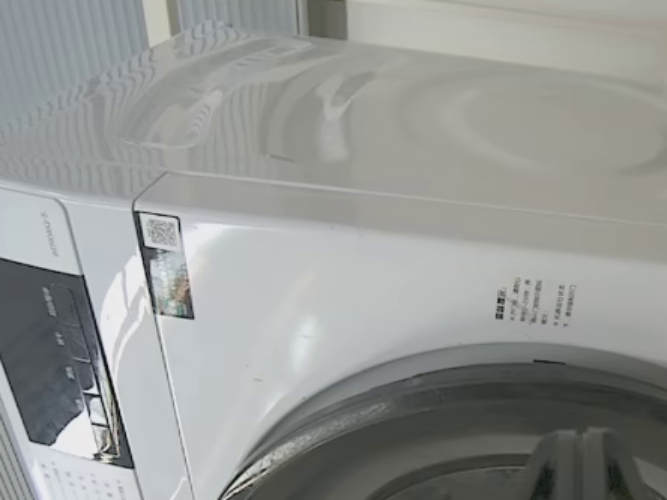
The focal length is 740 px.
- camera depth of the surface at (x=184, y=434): 546 mm
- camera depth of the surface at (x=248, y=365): 506 mm
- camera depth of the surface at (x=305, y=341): 487 mm
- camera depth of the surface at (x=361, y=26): 1389 mm
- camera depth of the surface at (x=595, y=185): 502 mm
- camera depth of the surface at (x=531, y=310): 438 mm
